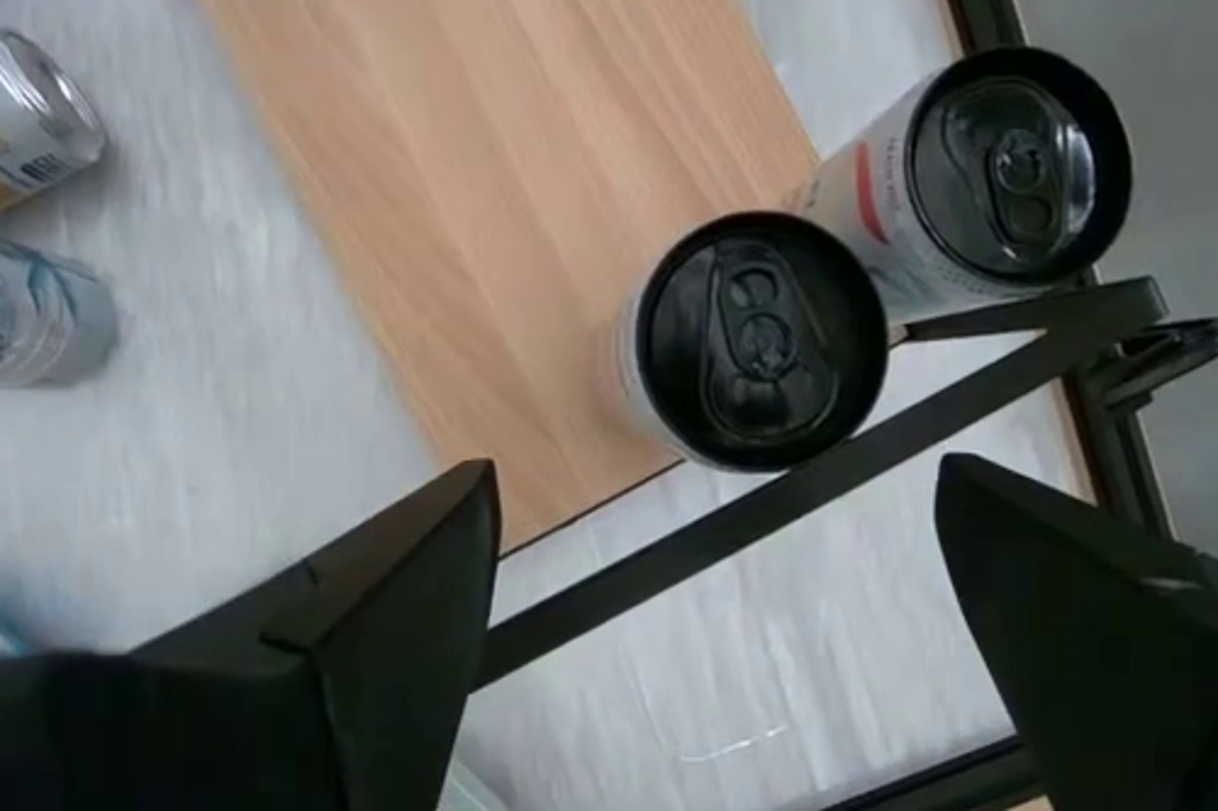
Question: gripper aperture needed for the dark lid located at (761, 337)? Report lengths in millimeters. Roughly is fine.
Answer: About 53 millimeters.

